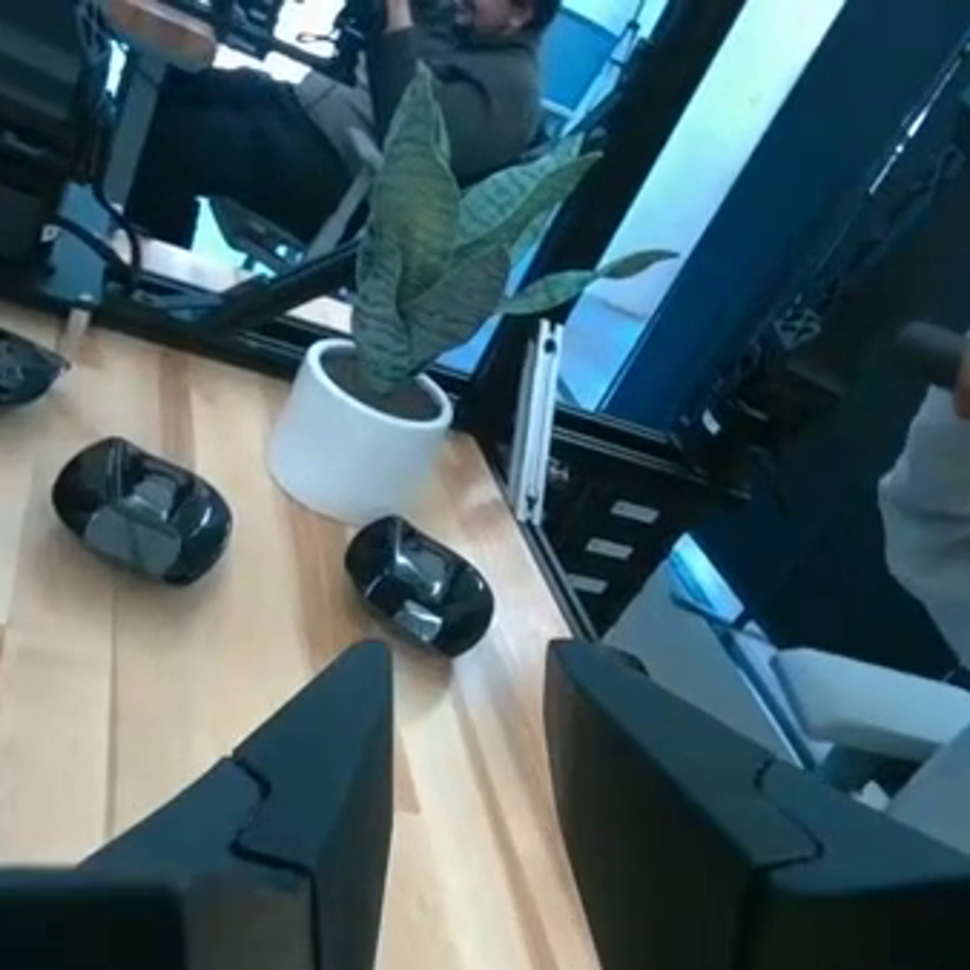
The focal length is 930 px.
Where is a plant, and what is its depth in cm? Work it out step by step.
Location: (446, 242)
Edges: (403, 101), (509, 314)
Size in the image = √((509 − 403)² + (314 − 101)²) = 238 px
Actual size ≈ 12.3 cm
Distance = focal length × actual size / size in the image = 930 × 12.3 / 238 = 48.1 cm
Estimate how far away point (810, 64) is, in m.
2.864
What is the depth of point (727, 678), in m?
2.368
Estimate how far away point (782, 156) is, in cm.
293.7
